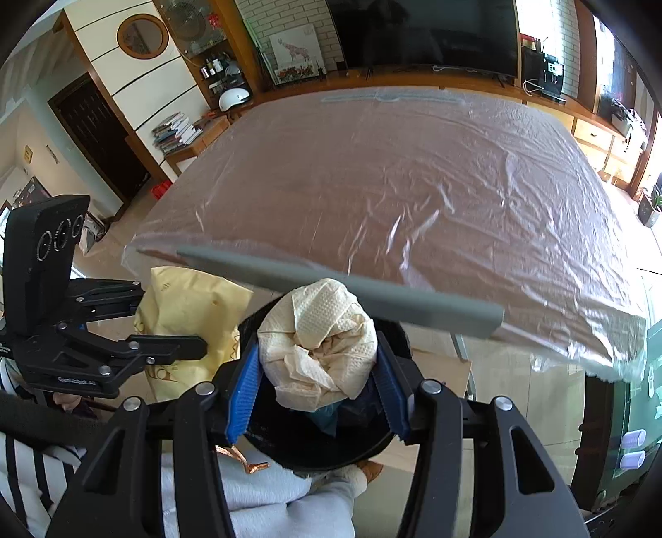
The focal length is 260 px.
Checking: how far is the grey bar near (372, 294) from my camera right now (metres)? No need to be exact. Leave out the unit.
0.16
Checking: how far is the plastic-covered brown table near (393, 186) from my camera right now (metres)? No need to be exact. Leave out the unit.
0.23
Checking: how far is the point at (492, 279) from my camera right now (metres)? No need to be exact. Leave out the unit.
0.16
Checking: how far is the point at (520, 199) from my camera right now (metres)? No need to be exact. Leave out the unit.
0.19
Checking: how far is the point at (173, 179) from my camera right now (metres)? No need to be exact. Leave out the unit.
1.73
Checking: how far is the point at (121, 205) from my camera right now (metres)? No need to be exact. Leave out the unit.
2.56
